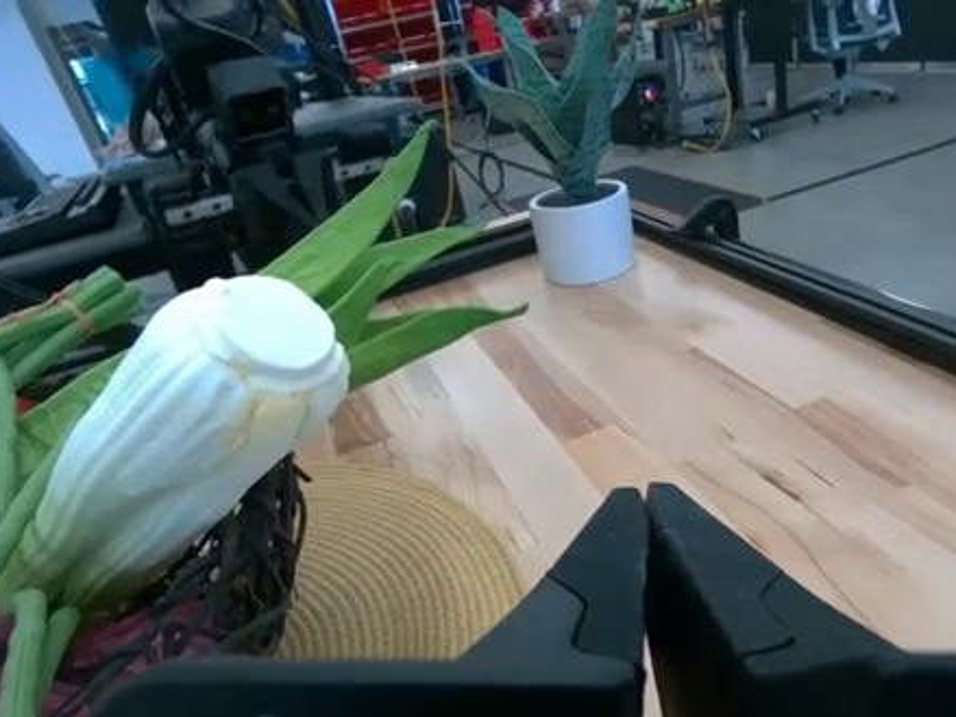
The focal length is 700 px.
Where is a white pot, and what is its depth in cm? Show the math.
Location: (580, 229)
Opposite edges: (536, 243), (630, 225)
Apparent size = sqrt((630 - 536)^2 + (243 - 225)^2) = 96 px
True size ≈ 9.3 cm
Distance from the camera = focal length * true size / apparent size = 700 * 9.3 / 96 = 67.8 cm
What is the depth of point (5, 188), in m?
3.50
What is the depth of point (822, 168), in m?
4.07
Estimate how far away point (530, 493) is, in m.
0.40
